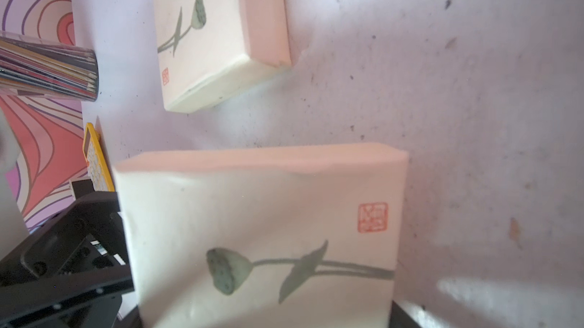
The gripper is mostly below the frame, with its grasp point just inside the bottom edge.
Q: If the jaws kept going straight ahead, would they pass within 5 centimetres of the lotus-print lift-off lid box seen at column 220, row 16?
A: no
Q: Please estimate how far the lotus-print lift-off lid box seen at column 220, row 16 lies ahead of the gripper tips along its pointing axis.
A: Roughly 8.3 centimetres ahead of the tips.
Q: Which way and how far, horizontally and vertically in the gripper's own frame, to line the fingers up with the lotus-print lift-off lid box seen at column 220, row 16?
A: Go 2.5 centimetres left and 10.0 centimetres up.
